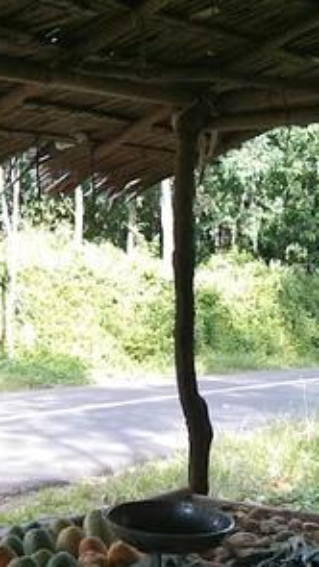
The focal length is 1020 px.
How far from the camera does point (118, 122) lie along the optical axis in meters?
4.87

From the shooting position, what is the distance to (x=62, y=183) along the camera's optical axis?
519 cm

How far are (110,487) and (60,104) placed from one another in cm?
394

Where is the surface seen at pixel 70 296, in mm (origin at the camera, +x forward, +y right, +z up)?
(16783, -1457, -226)

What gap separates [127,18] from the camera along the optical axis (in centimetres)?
375

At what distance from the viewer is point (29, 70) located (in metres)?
3.74

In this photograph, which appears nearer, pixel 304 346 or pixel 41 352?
pixel 41 352

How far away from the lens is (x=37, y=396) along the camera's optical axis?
12.9 m

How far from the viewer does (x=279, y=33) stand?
440 cm

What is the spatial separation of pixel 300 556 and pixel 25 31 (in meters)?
2.03

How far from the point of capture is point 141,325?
57.1ft

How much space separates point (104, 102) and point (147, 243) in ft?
60.3

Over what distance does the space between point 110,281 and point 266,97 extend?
1285cm

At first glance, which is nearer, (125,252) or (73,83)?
(73,83)

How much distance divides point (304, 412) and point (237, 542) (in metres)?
8.23

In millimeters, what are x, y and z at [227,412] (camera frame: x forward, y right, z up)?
(12066, 810, -1521)

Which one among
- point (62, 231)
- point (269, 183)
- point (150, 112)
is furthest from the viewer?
point (269, 183)

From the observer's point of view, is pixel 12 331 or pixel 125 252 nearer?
pixel 12 331

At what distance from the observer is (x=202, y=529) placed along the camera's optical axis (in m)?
2.63

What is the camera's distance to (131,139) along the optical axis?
5.10 metres

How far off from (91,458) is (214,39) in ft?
17.9

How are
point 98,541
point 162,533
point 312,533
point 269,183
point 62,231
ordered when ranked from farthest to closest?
1. point 269,183
2. point 62,231
3. point 312,533
4. point 98,541
5. point 162,533

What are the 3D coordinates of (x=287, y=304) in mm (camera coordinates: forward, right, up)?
(20750, 2561, -439)
